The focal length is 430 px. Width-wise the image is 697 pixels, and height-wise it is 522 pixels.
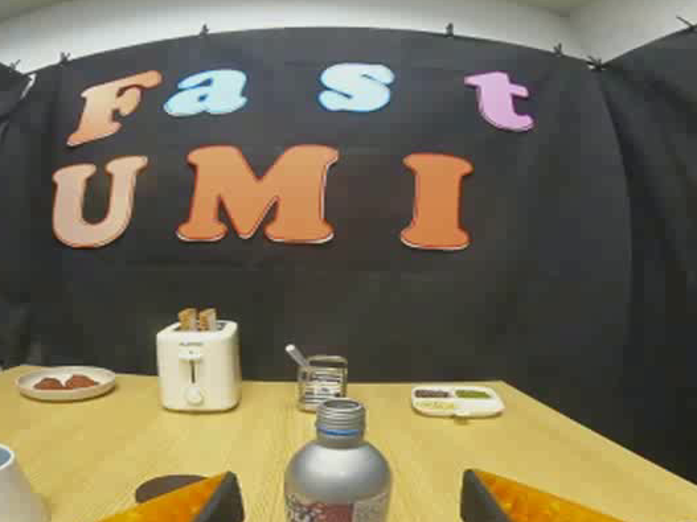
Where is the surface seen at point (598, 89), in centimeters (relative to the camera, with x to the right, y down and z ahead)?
(69.2, -58.7, 94.7)

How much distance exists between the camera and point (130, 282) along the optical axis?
3.064 feet

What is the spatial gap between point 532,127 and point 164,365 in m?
1.008

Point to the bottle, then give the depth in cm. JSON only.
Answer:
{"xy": [337, 513], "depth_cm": 20.2}

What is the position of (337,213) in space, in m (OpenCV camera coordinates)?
(-0.023, -0.122, 0.941)

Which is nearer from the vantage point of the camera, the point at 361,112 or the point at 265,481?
the point at 265,481

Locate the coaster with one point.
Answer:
[167,485]

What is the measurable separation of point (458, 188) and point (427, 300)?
302 mm

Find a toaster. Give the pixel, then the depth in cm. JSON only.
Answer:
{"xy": [197, 364], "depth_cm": 61.3}

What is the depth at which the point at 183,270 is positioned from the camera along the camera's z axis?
3.066ft

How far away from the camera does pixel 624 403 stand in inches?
34.23

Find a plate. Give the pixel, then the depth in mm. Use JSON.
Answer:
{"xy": [65, 382], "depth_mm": 673}

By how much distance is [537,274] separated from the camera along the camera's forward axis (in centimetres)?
91.2

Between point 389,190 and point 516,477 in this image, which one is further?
point 389,190

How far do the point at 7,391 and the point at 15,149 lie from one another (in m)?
0.829

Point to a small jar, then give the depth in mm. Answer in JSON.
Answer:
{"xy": [322, 379], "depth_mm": 692}

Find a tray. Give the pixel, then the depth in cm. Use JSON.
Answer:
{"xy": [456, 402], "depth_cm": 65.6}

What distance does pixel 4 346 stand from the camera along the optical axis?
887 millimetres

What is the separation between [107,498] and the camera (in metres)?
0.314

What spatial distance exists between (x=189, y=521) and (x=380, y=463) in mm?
151

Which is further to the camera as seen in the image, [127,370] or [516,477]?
[127,370]

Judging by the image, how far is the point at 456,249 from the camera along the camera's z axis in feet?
3.045

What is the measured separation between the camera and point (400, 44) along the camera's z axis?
977mm
